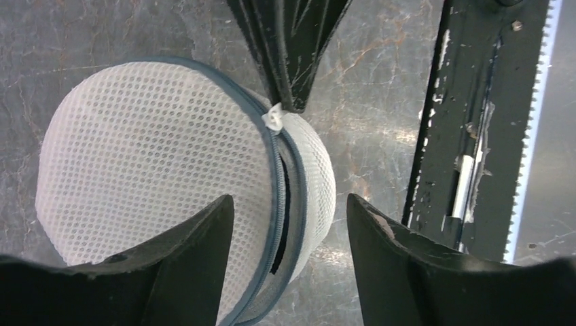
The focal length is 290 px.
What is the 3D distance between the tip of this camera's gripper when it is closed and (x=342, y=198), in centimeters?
17.1

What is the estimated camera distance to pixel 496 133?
0.324 m

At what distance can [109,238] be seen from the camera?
6.75 inches

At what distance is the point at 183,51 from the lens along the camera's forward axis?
29.9 cm

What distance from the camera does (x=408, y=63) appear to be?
0.321m

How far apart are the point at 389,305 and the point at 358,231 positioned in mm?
38

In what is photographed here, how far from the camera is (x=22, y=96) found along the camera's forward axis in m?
0.284

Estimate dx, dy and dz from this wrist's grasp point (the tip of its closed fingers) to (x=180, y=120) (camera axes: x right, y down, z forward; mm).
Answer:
(-56, -41, 1)

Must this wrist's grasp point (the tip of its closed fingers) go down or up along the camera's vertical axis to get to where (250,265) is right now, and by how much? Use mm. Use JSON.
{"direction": "down", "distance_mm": 30}

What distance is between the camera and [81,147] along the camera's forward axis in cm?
16.7

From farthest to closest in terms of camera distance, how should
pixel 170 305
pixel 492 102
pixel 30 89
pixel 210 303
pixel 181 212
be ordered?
pixel 492 102 → pixel 30 89 → pixel 181 212 → pixel 210 303 → pixel 170 305

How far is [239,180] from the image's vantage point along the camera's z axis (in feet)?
0.472

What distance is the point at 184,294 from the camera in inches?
3.10

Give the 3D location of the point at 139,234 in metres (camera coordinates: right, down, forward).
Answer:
(-0.088, 0.041, 0.167)

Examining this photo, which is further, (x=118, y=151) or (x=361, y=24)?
(x=361, y=24)

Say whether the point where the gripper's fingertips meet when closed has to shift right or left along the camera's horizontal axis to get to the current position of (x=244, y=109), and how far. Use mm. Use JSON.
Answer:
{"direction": "left", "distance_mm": 21}

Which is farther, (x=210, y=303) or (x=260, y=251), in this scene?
(x=260, y=251)

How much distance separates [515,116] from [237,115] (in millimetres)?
335

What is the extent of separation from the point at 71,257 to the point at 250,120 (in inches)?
5.58

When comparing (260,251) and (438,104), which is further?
(438,104)

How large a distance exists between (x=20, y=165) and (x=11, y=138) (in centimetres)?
2.8

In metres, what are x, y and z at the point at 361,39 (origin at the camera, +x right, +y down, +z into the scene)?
(0.075, -0.134, 0.317)

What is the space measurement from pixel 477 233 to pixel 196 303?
328 millimetres

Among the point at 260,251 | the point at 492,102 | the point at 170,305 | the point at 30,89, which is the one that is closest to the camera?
the point at 170,305

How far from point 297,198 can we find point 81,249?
139 mm

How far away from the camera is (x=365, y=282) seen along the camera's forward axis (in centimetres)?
10.7

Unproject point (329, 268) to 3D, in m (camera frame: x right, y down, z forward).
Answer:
(0.039, 0.110, 0.307)
